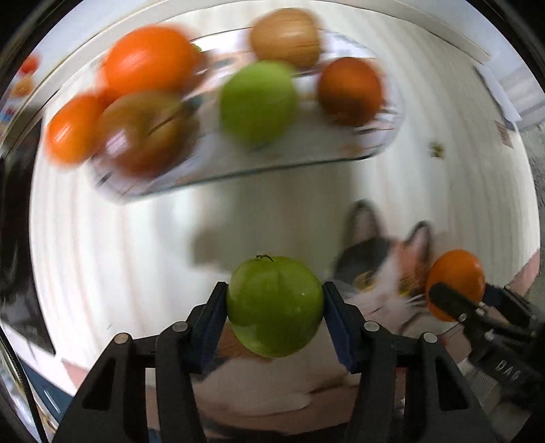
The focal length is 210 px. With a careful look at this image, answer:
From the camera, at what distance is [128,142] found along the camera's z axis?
88 millimetres

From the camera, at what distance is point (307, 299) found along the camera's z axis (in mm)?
94

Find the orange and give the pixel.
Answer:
(456,283)

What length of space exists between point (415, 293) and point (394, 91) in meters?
0.210

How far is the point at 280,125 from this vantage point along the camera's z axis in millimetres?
110

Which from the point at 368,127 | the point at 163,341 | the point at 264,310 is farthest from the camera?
the point at 368,127

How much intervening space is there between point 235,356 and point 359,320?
119 mm

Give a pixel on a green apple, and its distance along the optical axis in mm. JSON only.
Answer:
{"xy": [275, 305], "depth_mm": 91}

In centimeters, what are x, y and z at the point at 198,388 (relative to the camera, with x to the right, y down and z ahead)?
(-7.2, 15.1, 14.7)

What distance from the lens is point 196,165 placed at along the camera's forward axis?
143 mm

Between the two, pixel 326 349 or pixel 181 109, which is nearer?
pixel 181 109

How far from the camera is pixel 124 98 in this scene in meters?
0.085

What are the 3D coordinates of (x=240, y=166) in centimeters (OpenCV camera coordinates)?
(-2.4, -4.8, 14.8)

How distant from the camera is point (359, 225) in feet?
0.509

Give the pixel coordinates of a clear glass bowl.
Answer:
(305, 161)

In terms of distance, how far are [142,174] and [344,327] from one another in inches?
5.23

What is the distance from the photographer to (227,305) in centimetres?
10.2

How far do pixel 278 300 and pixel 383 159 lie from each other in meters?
0.148

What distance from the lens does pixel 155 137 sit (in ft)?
0.317

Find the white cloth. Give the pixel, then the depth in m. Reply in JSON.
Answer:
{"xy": [136, 256], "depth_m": 0.149}

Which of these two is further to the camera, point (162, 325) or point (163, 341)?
point (162, 325)
